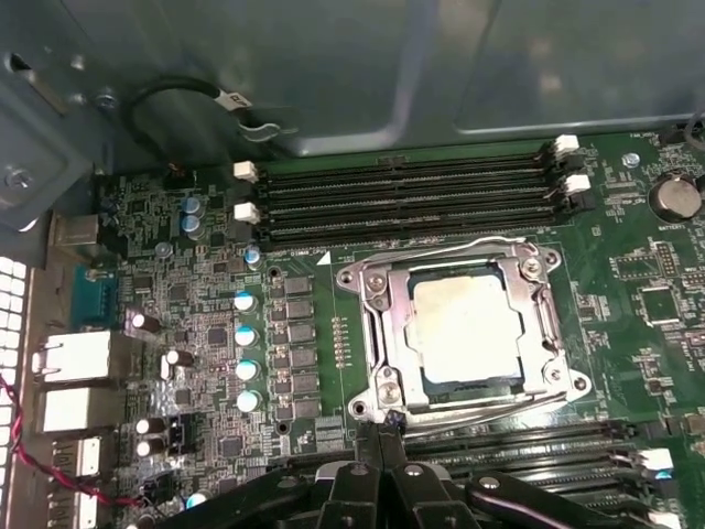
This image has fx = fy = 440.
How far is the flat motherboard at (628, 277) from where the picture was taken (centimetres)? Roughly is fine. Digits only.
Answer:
20
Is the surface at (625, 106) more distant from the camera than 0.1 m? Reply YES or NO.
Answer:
YES
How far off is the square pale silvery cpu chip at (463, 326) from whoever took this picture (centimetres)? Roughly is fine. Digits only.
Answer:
18
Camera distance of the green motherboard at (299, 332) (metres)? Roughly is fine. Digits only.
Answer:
0.19
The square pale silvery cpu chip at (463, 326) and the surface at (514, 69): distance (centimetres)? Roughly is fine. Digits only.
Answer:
11
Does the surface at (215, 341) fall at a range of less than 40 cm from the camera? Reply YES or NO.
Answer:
YES
